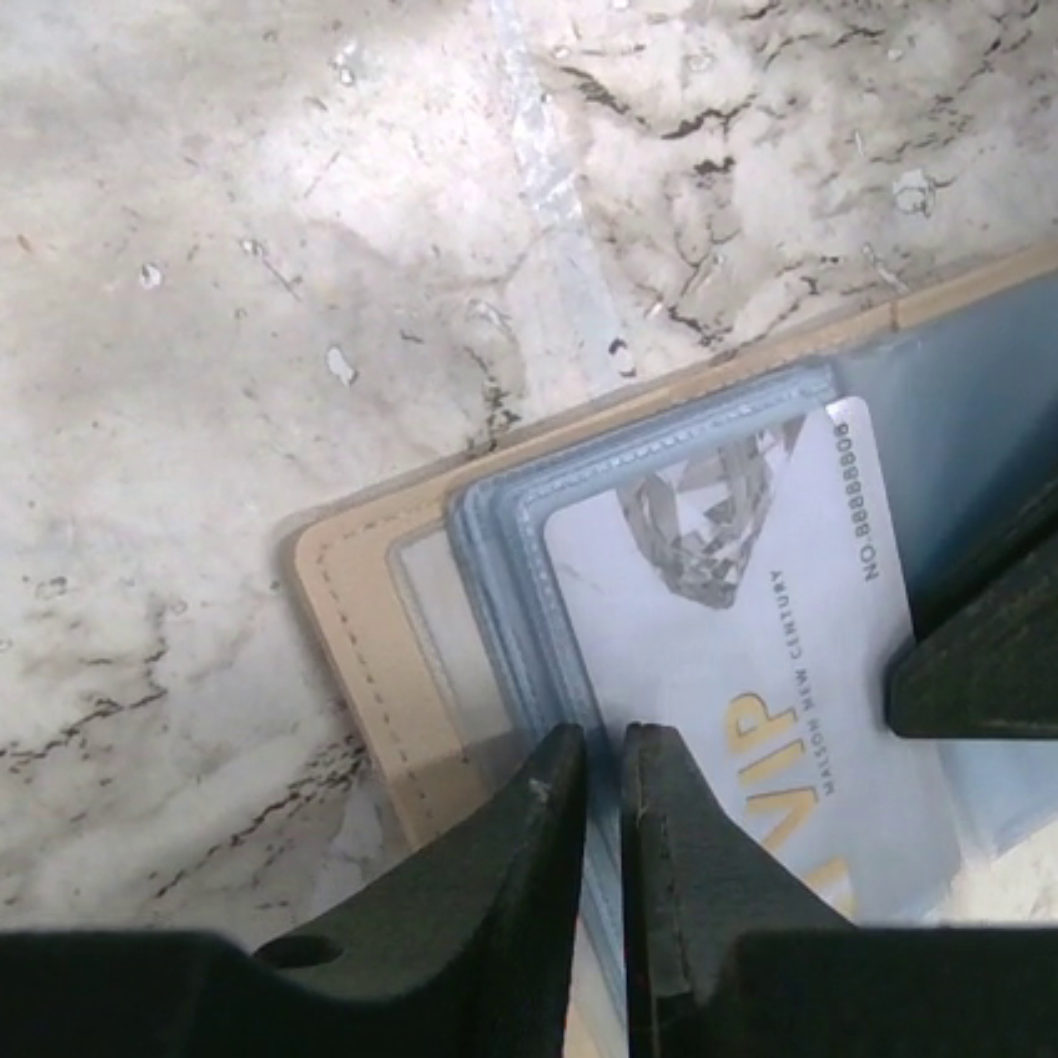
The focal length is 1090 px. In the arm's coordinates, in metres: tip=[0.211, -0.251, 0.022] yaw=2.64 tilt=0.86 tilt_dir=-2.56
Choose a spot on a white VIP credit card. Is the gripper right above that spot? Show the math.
White VIP credit card: at (724, 562)
Where the gripper would land: (565, 726)
Gap right in the image: about 0.021 m
Gap up in the image: about 0.024 m
Image right, in the arm's axes = (cos(yaw), sin(yaw)) = (cos(2.64), sin(2.64)) = (-0.877, 0.481)
Image up, in the arm's axes = (-sin(yaw), cos(yaw)) = (-0.481, -0.877)
Move = gap right * image right + gap up * image up = 0.021 * (-0.877, 0.481) + 0.024 * (-0.481, -0.877) = (-0.030, -0.011) m
Goal = tip + move = (0.211, -0.251) + (-0.030, -0.011) = (0.181, -0.262) m
Distance to move = sqrt((-0.030)^2 + (-0.011)^2) = 0.032 m
Lined up (within 0.02 m)? 0.032 >= 0.02, so no
